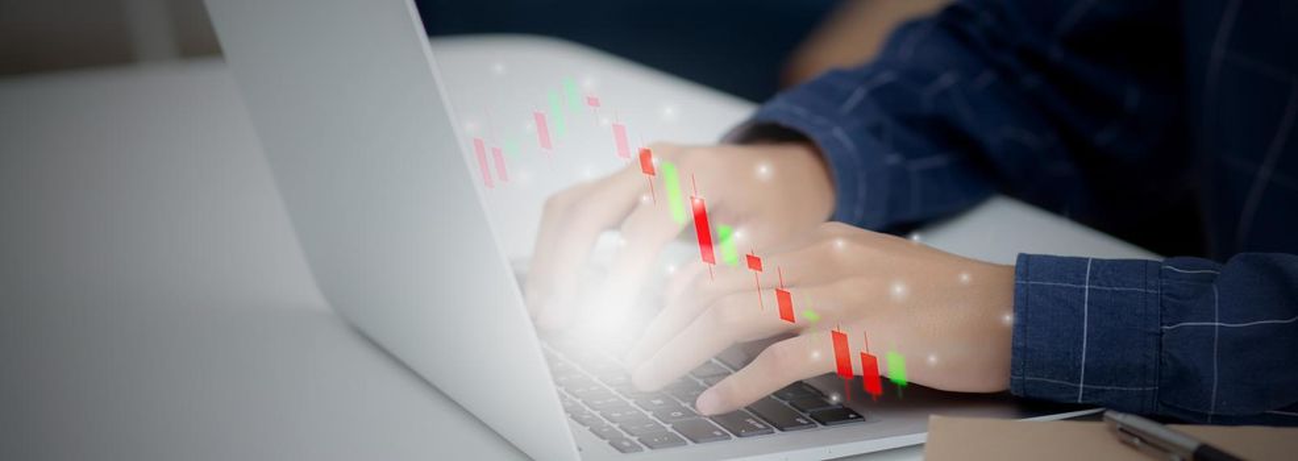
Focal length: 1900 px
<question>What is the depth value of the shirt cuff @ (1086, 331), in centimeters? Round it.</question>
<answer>Approx. 88 cm</answer>
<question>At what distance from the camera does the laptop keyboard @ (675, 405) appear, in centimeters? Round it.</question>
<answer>Approx. 84 cm</answer>
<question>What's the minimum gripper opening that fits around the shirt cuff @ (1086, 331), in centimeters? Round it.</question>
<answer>Approx. 9 cm</answer>
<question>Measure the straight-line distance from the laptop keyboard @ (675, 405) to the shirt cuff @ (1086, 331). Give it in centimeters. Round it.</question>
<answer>Approx. 20 cm</answer>
